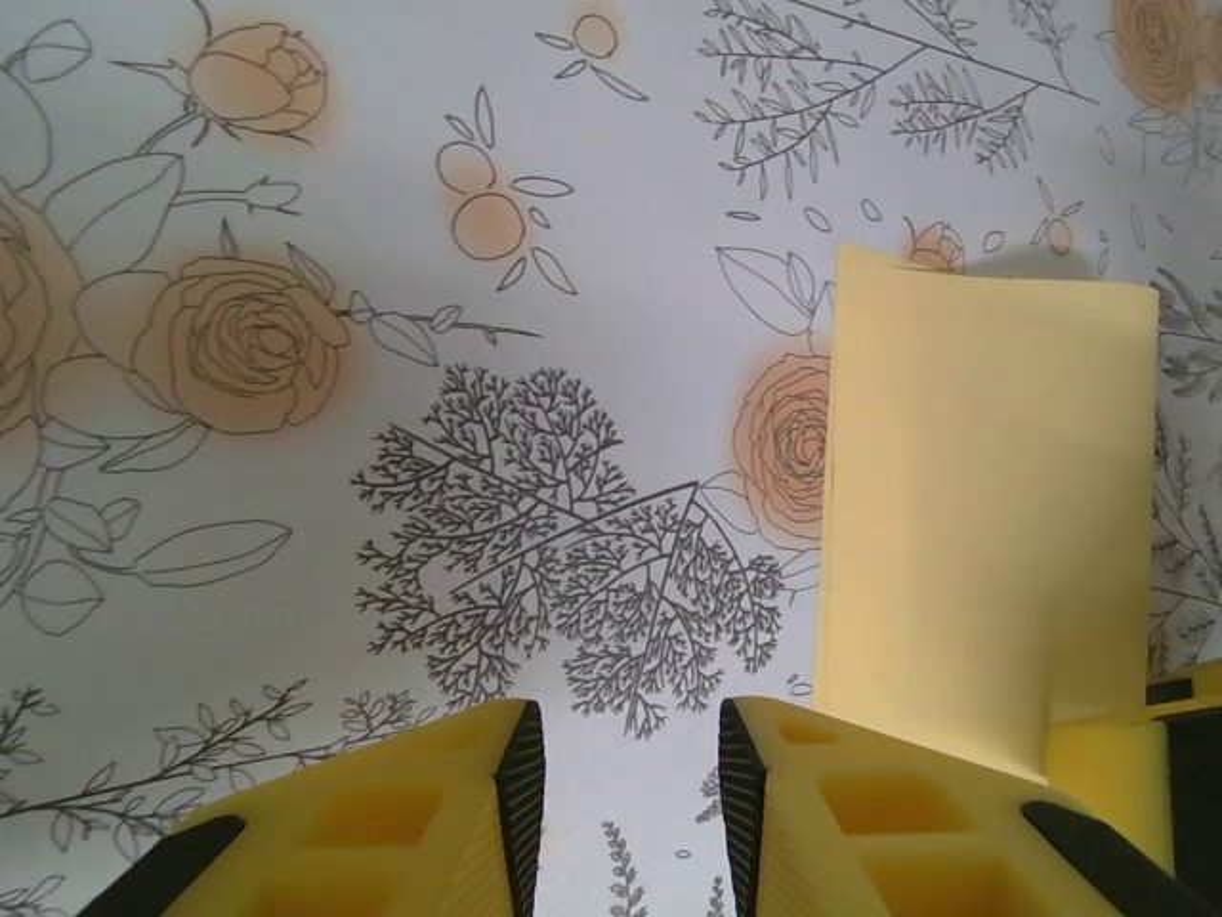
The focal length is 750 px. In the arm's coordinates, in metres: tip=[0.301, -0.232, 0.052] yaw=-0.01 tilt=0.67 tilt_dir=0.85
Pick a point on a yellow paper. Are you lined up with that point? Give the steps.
Yellow paper: pixel (986, 587)
Spot straight below the gripper: (529, 670)
Gap right in the image: about 0.110 m
Gap up in the image: about 0.007 m
Image right, in the arm's axes = (cos(yaw), sin(yaw)) = (cos(-0.01), sin(-0.01)) = (1.000, -0.010)
Image up, in the arm's axes = (-sin(yaw), cos(yaw)) = (0.010, 1.000)
Move = gap right * image right + gap up * image up = 0.110 * (1.000, -0.010) + 0.007 * (0.010, 1.000) = (0.110, 0.006) m
New position = tip + move = (0.301, -0.232) + (0.110, 0.006) = (0.411, -0.226) m
Distance to move = sqrt(0.110^2 + 0.006^2) = 0.110 m
Lined up (within 0.02 m)? 0.110 >= 0.02, so no
